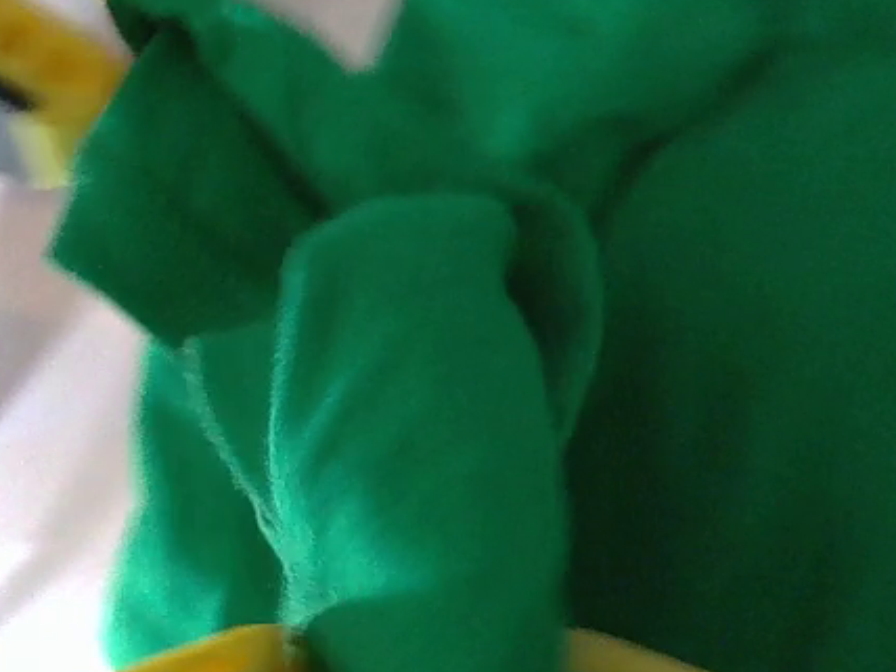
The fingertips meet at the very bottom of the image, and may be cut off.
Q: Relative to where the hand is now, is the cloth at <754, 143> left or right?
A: right
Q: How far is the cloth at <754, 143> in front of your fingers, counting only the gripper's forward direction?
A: 4.5 in
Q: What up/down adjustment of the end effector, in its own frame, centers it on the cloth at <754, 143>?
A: up: 1.4 in
